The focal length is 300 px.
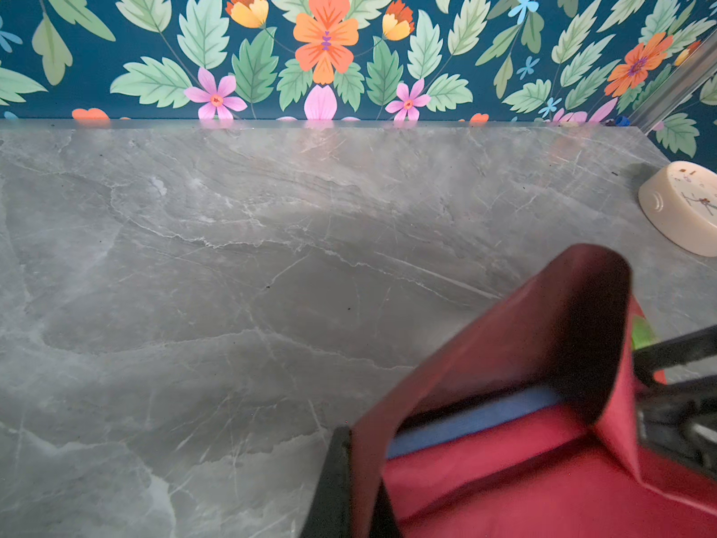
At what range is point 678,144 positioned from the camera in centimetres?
53.7

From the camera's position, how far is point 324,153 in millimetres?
346

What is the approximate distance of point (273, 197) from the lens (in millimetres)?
302

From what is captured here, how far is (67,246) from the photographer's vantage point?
23.7 centimetres

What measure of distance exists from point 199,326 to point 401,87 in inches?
14.20

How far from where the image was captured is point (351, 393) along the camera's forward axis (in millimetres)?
226

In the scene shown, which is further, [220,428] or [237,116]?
[237,116]

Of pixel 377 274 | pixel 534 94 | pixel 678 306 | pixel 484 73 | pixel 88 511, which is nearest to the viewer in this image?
pixel 88 511

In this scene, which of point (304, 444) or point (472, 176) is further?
point (472, 176)

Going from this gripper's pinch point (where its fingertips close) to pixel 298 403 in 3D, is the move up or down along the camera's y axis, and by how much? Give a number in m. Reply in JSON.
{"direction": "down", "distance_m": 0.039}

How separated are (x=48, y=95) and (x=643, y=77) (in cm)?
81.5

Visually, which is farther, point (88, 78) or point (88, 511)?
point (88, 78)

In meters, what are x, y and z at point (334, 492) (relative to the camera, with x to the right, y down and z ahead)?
(-0.005, 0.046, 0.066)

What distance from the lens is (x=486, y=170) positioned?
392 millimetres

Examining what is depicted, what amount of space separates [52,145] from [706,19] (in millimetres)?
840

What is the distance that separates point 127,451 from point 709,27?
0.844m

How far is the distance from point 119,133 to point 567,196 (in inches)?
20.84

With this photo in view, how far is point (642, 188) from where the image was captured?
0.426m

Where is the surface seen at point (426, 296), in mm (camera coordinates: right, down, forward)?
(63, 24, 281)

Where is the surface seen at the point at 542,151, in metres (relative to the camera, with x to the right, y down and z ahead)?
(0.264, -0.158, 0.439)

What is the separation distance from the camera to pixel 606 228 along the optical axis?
1.262ft

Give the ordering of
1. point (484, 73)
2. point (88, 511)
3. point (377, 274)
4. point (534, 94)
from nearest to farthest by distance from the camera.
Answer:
point (88, 511)
point (377, 274)
point (484, 73)
point (534, 94)

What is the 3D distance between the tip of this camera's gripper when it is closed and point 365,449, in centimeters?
1.6

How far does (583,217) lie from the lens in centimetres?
38.6

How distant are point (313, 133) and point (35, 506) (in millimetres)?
361

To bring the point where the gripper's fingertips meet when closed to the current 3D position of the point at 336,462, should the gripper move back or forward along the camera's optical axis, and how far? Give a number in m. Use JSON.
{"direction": "back", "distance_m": 0.018}

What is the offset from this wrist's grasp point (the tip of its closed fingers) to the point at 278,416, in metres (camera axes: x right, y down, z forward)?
(-0.054, 0.045, 0.116)
